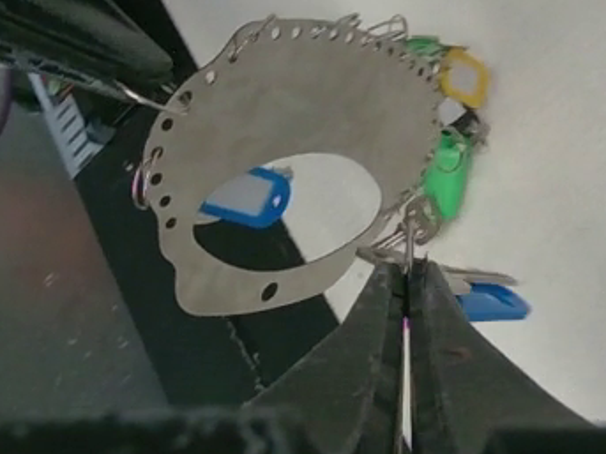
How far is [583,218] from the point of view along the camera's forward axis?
1.134ft

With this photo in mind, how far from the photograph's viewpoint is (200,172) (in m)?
0.245

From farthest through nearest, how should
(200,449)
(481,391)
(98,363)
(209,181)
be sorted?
1. (98,363)
2. (209,181)
3. (481,391)
4. (200,449)

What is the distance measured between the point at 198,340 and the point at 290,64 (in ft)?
0.859

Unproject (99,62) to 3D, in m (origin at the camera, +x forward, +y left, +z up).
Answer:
(0.211, 0.053, 0.044)

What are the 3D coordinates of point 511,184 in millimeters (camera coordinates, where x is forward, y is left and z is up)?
(368, -104, 21)

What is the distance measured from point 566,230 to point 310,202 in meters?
0.148

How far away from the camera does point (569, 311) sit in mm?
346

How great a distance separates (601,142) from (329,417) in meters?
0.305

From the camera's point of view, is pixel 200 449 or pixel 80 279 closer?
pixel 200 449

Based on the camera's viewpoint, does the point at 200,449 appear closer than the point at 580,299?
Yes

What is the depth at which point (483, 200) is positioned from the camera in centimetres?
37.5

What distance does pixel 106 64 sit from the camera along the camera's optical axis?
21.2cm

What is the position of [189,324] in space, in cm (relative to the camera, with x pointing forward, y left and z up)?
(47.7, 6.6, -5.8)

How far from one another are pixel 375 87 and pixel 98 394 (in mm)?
326

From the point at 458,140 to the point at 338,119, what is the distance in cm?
12.2

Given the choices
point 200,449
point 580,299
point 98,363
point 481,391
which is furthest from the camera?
point 98,363

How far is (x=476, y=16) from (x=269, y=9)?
136 millimetres

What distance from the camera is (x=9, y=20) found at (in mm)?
200

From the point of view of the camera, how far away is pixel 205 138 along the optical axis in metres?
0.240

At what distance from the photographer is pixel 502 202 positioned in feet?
1.212

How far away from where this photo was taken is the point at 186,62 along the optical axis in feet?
1.632

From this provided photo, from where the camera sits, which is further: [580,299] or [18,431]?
[580,299]
